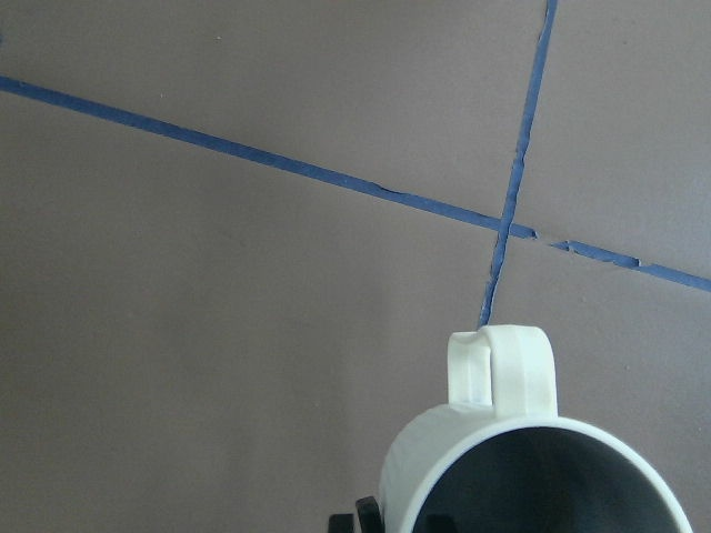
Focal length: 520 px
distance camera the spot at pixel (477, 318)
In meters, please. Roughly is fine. 0.41 m
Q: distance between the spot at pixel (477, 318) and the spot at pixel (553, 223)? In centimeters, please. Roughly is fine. 10 cm
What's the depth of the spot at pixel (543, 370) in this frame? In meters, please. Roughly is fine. 0.19 m
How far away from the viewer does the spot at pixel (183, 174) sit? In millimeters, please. 378 mm
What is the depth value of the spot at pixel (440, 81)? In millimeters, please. 412 mm
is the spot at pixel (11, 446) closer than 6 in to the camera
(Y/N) N
